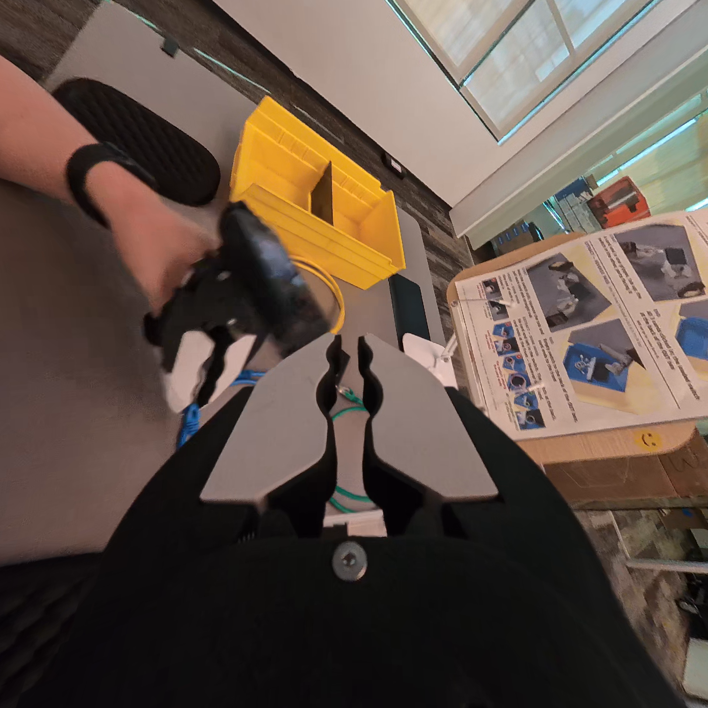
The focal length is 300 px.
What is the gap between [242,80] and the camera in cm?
188.8

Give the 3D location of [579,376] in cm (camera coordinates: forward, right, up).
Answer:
(40.7, 30.9, -3.1)

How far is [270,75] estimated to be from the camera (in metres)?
2.13

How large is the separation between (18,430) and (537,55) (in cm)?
370.5

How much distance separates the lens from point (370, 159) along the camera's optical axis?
2685 mm

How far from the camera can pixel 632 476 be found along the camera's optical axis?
6.643ft

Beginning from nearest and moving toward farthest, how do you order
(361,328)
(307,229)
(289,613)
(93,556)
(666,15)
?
(289,613), (93,556), (307,229), (361,328), (666,15)

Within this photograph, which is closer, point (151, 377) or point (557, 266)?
point (151, 377)

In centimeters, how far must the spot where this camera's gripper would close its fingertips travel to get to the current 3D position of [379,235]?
53.0

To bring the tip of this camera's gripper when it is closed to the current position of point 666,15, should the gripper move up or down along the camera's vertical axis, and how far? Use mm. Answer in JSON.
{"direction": "up", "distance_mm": 2475}

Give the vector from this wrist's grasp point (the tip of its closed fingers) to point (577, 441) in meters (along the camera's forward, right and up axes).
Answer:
(0.242, 0.293, -0.122)

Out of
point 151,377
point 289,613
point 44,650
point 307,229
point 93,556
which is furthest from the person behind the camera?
point 307,229

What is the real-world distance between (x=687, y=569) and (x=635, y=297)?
3.73 m

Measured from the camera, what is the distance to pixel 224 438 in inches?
3.05

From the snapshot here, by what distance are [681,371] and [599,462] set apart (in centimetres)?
242.8

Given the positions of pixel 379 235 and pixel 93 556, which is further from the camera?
pixel 379 235

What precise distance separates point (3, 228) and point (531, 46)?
3528 millimetres

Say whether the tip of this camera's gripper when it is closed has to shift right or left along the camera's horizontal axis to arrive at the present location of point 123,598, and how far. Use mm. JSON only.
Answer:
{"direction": "left", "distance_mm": 37}

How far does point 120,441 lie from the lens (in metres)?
0.28

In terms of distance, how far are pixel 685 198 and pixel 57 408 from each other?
6088 millimetres

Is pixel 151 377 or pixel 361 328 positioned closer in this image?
pixel 151 377

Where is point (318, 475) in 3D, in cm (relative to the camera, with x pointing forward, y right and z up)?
(7.0, -0.8, -2.9)

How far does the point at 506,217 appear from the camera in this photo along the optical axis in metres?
3.32

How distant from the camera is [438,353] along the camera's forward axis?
692mm

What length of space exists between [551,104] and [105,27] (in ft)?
11.50

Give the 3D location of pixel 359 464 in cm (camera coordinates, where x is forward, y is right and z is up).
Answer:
(43.9, 0.8, -16.3)

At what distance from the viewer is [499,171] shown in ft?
10.20
